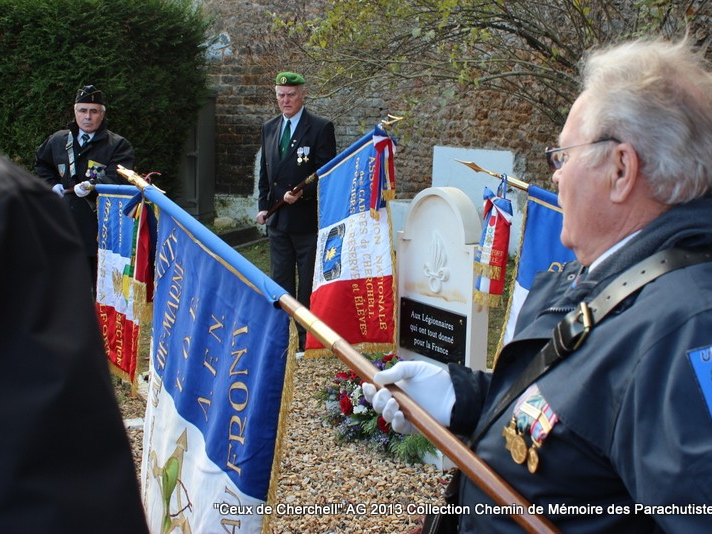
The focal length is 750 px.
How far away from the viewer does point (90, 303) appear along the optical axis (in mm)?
885

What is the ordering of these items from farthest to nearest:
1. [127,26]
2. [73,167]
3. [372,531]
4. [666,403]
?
[127,26], [73,167], [372,531], [666,403]

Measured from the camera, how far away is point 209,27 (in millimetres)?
12344

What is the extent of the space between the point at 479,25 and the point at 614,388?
18.0 ft

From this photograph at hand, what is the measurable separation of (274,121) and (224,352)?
4.58 meters

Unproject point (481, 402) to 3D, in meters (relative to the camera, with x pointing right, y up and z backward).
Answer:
(0.32, -0.35, -1.95)

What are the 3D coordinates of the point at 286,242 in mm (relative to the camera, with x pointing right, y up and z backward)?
(-595, 209, -6418)

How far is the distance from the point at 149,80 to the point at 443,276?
25.4 ft

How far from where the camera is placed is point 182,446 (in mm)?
2444

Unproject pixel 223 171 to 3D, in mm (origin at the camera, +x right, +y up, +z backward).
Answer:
(-2261, 1629, -12791)

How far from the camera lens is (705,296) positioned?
131 cm

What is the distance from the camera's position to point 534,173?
9523 mm

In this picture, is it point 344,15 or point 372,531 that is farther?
point 344,15

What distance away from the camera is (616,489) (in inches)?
54.9

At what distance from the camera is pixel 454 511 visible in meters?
1.84

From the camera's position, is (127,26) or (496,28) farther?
(127,26)

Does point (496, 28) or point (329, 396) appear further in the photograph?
point (496, 28)

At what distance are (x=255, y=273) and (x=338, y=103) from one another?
9.55 m

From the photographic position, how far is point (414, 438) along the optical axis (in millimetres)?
4251

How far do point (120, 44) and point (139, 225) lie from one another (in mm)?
6968

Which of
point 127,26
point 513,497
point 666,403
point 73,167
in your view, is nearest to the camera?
point 666,403

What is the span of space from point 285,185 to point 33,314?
562 cm

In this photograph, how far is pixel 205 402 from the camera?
7.74ft
